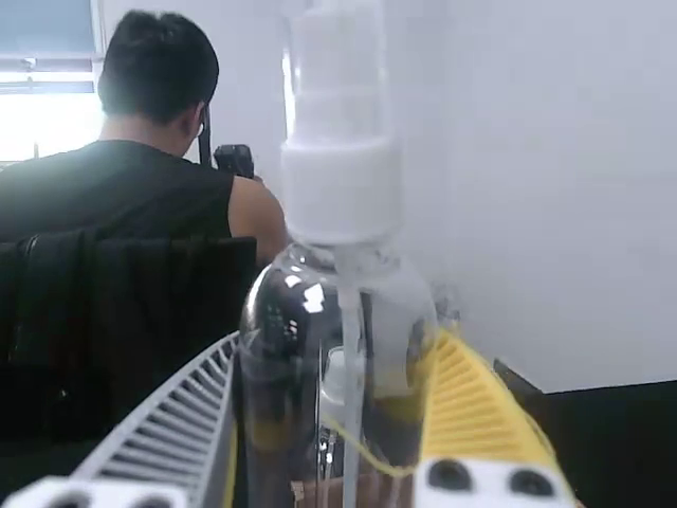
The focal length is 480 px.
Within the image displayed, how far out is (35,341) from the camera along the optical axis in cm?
53.1

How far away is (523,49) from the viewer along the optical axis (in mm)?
1223

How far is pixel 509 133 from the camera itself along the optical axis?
1305 mm

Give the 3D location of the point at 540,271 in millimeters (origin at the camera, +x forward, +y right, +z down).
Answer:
(1223, 540, 60)

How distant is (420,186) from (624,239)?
922 mm

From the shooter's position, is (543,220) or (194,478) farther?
(543,220)

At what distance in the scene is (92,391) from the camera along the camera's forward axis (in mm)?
551

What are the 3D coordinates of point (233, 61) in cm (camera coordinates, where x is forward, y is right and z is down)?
(180.8, -34.9, -69.5)

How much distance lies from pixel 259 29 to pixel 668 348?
161.0 cm

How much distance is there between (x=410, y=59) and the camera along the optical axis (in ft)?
5.770

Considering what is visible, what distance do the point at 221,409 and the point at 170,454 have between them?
14 mm

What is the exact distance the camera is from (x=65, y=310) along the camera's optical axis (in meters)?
0.540

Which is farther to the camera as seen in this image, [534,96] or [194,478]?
[534,96]

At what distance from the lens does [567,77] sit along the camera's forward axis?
1075 millimetres

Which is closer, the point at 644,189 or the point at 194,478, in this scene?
the point at 194,478

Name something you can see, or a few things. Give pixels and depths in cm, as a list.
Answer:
- white-topped bottle (318, 329): 10.2 cm

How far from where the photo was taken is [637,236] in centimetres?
91.9

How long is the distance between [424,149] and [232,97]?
75.0 centimetres
